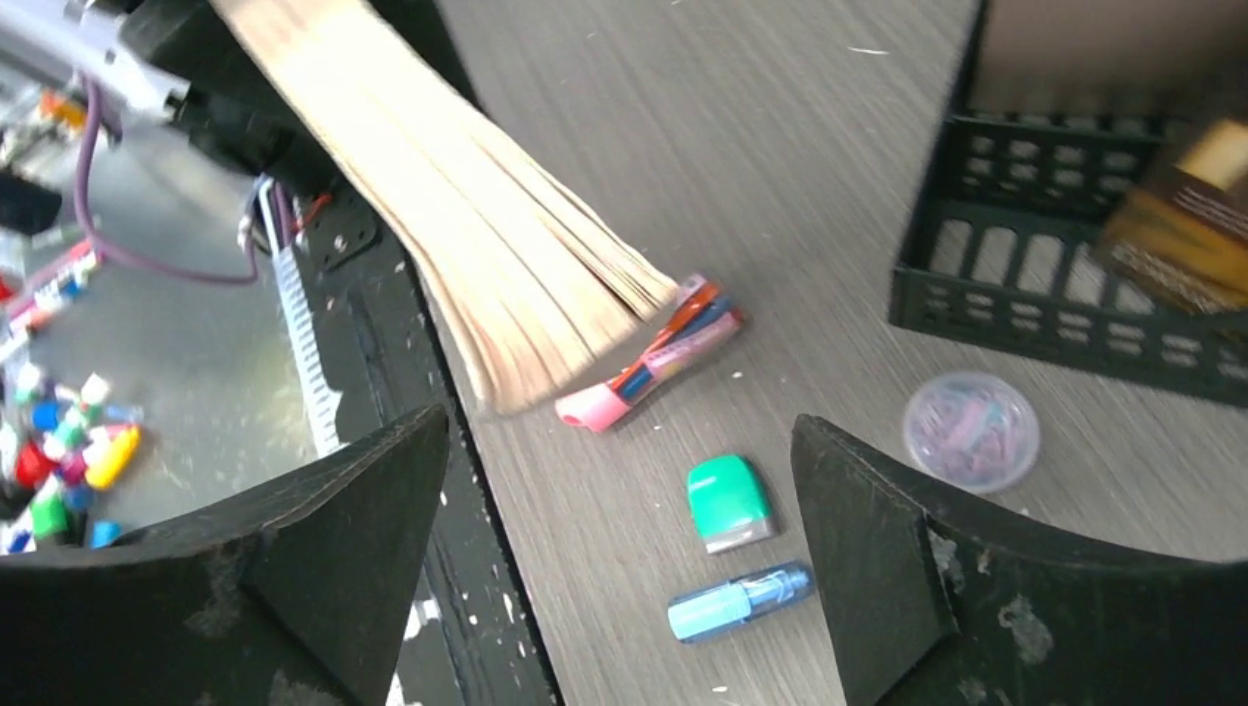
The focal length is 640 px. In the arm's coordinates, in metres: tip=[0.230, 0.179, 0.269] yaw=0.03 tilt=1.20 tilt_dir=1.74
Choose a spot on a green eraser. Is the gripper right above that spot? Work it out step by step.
Green eraser: pixel (730, 508)
Spot straight below the gripper: (754, 499)
Gap right in the picture ≈ -0.014 m
Gap up in the picture ≈ -0.005 m
Picture right, in the arm's axes = (cos(yaw), sin(yaw)) = (cos(0.03), sin(0.03)) = (1.000, 0.030)
Picture up, in the arm's axes = (-sin(yaw), cos(yaw)) = (-0.030, 1.000)
Move = gap right * picture right + gap up * picture up = -0.014 * (1.000, 0.030) + (-0.005) * (-0.030, 1.000) = (-0.014, -0.005) m
Goal = tip + move = (0.230, 0.179) + (-0.014, -0.005) = (0.216, 0.174) m
Length of the move = sqrt((-0.014)^2 + (-0.005)^2) = 0.015 m
Lined up (within 0.02 m)? 0.015 < 0.02, so yes
